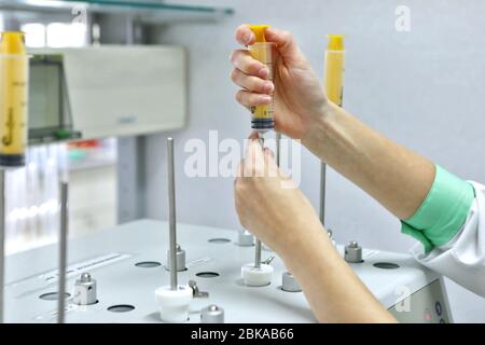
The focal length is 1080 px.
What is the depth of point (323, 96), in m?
1.511
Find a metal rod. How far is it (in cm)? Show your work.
Pixel: (171, 214)
Opposite edges: (169, 138), (174, 289)
Apparent span = √((174 − 169)² + (289 − 138)²) = 151 px
Physical span ≈ 18.0 cm
Depth = focal length × physical span / apparent span = 1080 × 18.0 / 151 = 128.7 cm
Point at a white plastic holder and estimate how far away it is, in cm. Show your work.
Pixel: (174, 303)
Opposite edges: (170, 322), (179, 285)
Apparent span = √((179 − 170)² + (322 − 285)²) = 38 px
Physical span ≈ 4.5 cm
Depth = focal length × physical span / apparent span = 1080 × 4.5 / 38 = 127.9 cm
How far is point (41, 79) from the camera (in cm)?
181.5
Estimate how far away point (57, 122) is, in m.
1.867
